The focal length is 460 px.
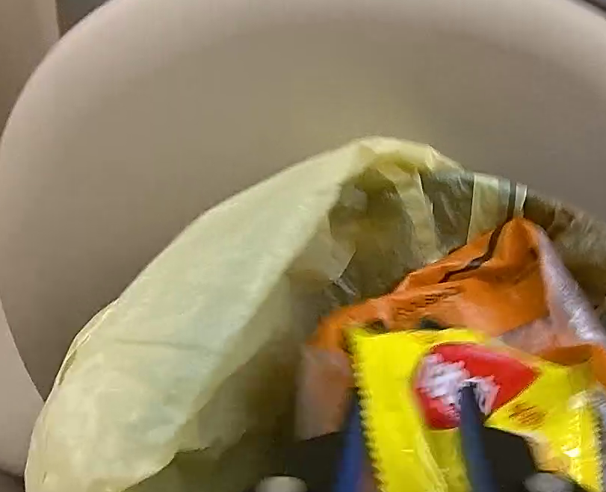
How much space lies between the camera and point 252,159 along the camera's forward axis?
17.8cm

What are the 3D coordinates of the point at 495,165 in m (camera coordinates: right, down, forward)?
(0.083, -0.037, 0.189)

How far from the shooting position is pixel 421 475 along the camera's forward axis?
0.098 m

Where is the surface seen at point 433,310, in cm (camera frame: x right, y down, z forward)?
(4.9, 2.5, 16.8)

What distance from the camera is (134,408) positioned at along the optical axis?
9.8 cm

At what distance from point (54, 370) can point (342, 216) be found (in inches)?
6.21

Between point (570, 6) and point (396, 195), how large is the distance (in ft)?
0.400

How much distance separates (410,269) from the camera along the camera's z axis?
206mm

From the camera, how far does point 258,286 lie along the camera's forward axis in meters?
0.117

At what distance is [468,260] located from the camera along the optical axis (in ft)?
0.589

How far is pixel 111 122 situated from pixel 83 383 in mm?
97

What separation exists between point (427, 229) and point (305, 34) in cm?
10.0

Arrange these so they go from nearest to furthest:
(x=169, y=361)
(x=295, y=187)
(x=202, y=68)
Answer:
1. (x=169, y=361)
2. (x=295, y=187)
3. (x=202, y=68)

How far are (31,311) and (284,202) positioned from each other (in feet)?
0.443

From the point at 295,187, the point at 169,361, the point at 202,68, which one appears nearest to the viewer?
the point at 169,361

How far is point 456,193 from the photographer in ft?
0.633

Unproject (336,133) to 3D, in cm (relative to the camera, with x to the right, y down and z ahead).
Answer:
(1.2, -4.6, 18.2)

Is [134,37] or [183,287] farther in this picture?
[134,37]

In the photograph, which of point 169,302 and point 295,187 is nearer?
point 169,302

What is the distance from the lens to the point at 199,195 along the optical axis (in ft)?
0.581

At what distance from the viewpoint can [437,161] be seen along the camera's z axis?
190 millimetres

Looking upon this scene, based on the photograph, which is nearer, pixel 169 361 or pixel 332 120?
pixel 169 361
